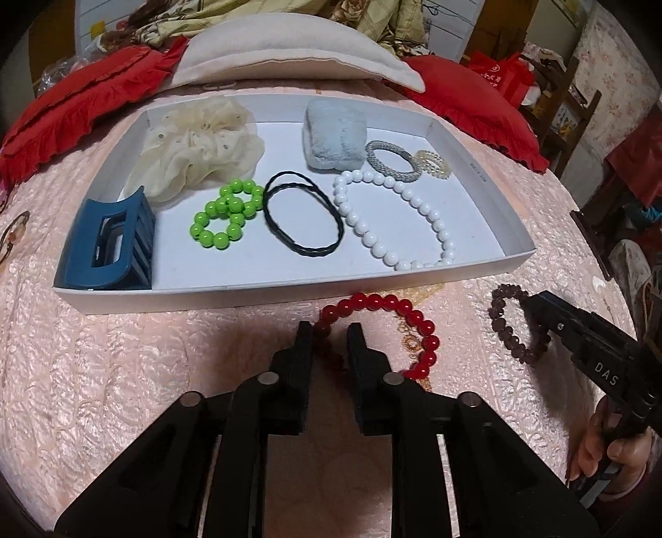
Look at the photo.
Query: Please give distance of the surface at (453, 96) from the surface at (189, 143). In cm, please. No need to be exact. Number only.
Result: 45
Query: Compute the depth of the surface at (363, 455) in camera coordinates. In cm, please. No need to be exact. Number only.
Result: 10
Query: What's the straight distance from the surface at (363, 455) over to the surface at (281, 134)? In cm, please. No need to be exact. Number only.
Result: 26
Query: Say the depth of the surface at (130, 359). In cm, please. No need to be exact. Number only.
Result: 10
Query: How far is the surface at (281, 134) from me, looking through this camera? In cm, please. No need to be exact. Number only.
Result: 22
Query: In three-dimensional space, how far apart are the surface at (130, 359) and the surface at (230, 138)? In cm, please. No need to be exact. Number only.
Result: 17
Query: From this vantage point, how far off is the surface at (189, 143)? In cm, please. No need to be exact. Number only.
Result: 14
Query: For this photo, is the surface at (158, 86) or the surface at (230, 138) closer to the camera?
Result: surface at (230, 138)
